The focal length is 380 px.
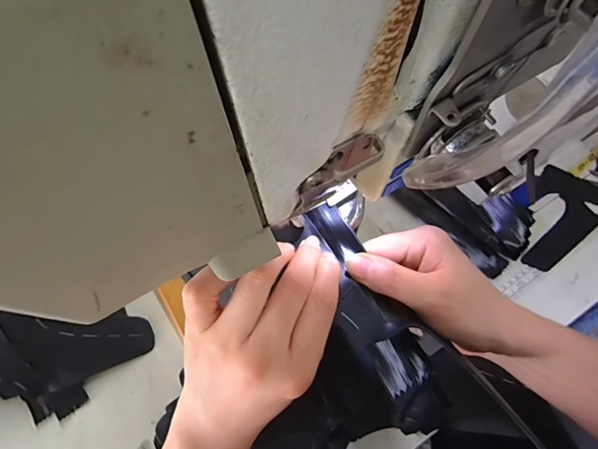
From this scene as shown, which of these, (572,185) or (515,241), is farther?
(572,185)

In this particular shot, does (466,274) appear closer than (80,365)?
Yes

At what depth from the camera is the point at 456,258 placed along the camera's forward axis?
0.765ft

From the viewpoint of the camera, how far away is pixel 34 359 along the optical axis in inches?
15.82

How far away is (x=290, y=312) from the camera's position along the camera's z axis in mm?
199

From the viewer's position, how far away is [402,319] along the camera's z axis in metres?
0.23

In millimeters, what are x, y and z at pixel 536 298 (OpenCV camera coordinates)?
(262, 81, 398)

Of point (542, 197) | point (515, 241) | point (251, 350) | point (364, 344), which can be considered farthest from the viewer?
point (542, 197)

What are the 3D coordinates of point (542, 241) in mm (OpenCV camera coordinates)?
(285, 20, 422)

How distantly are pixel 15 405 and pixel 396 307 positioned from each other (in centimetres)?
41.3

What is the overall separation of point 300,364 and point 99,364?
31.0 cm

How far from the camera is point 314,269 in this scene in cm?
21.5

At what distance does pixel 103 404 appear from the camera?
1.320 feet

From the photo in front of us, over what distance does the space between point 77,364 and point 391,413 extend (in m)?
0.32

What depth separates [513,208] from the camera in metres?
0.41

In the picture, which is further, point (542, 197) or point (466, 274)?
point (542, 197)

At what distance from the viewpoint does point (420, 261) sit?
0.23 metres

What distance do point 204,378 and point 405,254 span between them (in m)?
0.14

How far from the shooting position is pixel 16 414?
0.40 meters

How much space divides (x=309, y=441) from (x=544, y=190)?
39.6cm

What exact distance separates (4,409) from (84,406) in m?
0.08

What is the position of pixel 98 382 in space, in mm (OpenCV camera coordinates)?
(-211, 167, 413)

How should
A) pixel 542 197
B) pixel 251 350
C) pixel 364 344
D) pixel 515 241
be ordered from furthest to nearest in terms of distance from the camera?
pixel 542 197, pixel 515 241, pixel 364 344, pixel 251 350
